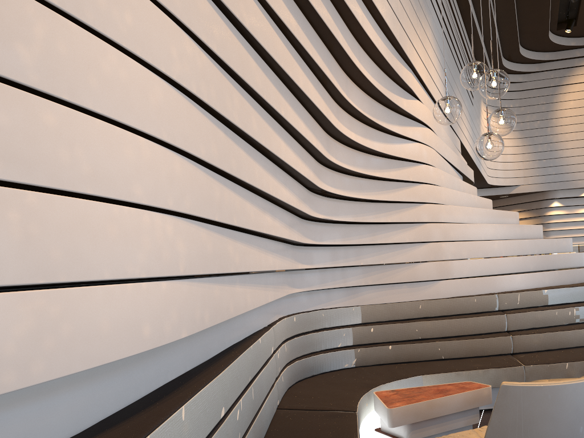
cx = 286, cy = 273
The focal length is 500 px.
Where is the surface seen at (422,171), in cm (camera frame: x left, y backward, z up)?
(-124, -459, 93)

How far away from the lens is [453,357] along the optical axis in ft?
14.7

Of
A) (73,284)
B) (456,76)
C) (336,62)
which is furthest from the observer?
(73,284)

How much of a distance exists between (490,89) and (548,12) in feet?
27.9

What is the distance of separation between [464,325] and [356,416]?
2041 millimetres

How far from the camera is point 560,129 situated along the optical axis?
37.4 feet

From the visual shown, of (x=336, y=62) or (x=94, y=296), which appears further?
(x=336, y=62)

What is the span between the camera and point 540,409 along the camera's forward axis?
1.98m

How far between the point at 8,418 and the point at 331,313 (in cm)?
350

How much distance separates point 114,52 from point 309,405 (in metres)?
2.60

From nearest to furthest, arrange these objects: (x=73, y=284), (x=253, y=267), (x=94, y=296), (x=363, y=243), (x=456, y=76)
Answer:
(x=94, y=296) → (x=253, y=267) → (x=363, y=243) → (x=456, y=76) → (x=73, y=284)

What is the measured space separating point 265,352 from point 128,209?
1.78 meters

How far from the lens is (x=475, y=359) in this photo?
4433mm

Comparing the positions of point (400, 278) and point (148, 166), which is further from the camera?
point (400, 278)

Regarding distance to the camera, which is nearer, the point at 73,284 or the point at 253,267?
the point at 253,267

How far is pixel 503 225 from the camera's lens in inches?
216

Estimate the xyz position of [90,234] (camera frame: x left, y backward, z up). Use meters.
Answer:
(0.41, -1.05, 0.08)

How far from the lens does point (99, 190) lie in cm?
108

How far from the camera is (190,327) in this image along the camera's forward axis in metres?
1.50

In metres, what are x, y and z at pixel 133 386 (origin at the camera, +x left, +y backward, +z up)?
(0.44, -1.44, -0.33)

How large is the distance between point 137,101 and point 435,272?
12.9 ft

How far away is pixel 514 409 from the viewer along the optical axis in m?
2.01

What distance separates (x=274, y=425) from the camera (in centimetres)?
291
